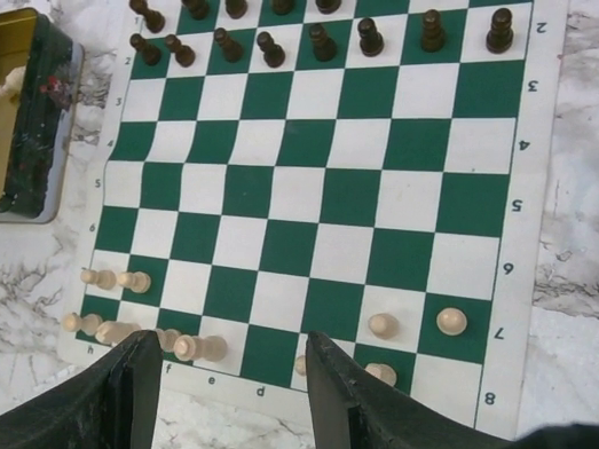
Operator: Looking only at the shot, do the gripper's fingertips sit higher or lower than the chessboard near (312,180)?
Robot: lower
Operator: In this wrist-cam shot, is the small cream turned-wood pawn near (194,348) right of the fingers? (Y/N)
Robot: N
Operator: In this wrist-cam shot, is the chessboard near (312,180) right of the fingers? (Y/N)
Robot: Y
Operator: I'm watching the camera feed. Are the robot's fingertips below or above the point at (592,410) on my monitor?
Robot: above
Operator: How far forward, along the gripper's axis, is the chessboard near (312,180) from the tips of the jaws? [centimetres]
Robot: 18.6 centimetres
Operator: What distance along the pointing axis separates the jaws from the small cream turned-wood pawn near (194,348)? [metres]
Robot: 0.090 metres
